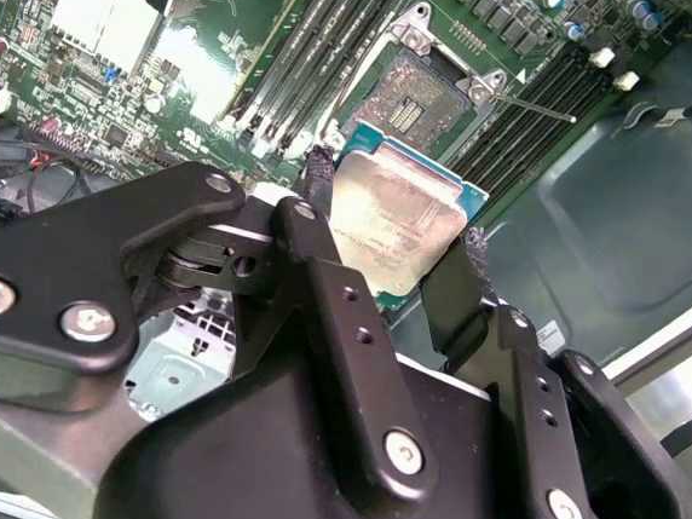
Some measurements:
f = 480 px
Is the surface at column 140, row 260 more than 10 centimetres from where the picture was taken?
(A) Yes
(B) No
(B)
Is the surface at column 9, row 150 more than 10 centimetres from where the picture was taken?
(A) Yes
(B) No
(A)
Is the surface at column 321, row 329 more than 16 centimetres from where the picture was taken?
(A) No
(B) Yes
(A)
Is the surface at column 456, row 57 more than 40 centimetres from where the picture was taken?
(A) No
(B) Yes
(A)
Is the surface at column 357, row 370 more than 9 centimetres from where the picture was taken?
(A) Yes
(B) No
(B)
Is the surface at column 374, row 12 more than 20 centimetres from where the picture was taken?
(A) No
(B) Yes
(B)
